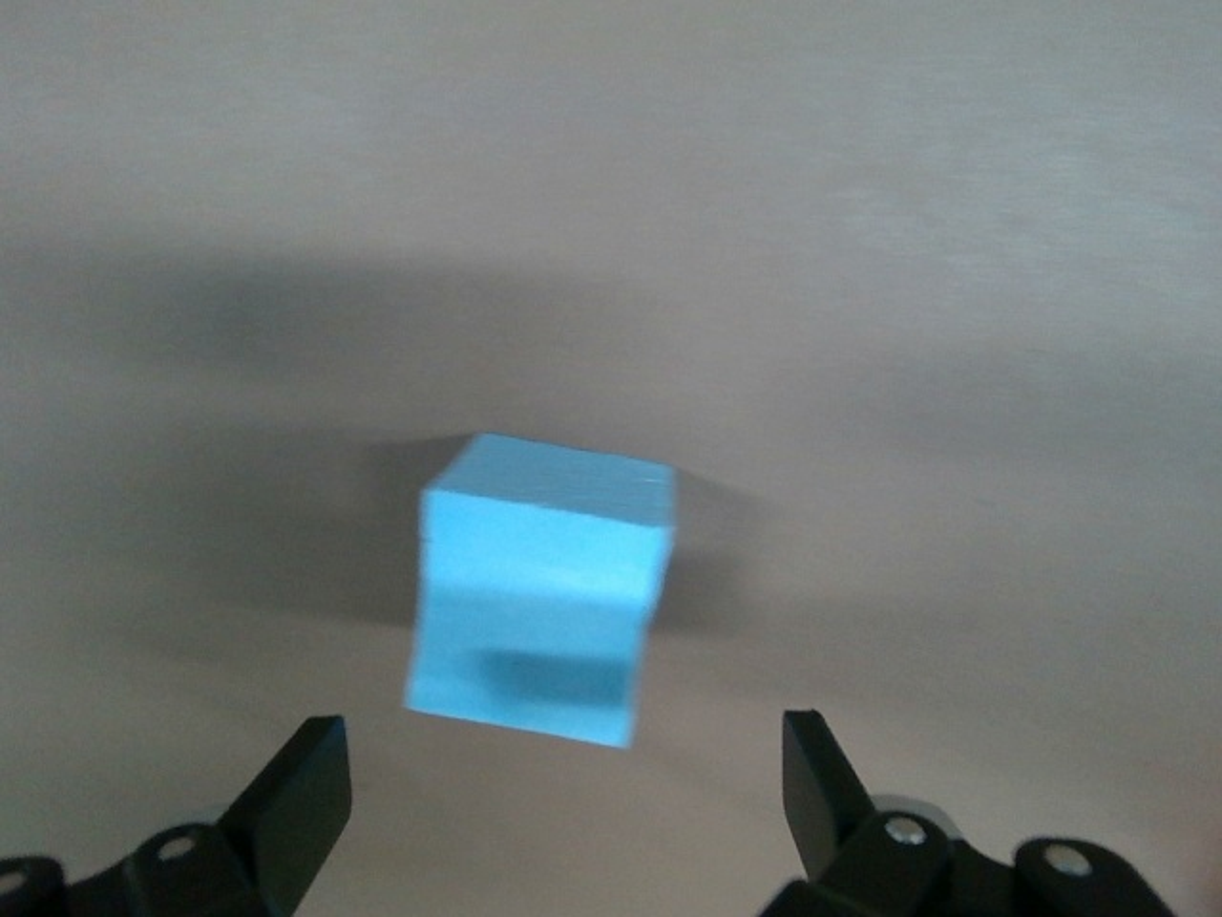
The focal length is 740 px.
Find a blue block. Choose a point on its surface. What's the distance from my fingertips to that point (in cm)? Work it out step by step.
Where the fingertips would meet: at (567, 730), depth ≈ 16.4 cm
Blue block: at (545, 539), depth ≈ 17.2 cm
Forward = object depth − fingertip depth = 17.2 − 16.4 = 0.8 cm
Right of the fingertips ≈ -0.6 cm
Down from the fingertips ≈ -4.2 cm
Distance = √(forward² + right² + down²) = √(0.8² + (-0.6)² + (-4.2)²) = 4.3 cm
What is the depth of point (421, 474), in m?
0.23
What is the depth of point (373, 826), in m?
0.27
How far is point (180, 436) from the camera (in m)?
0.23
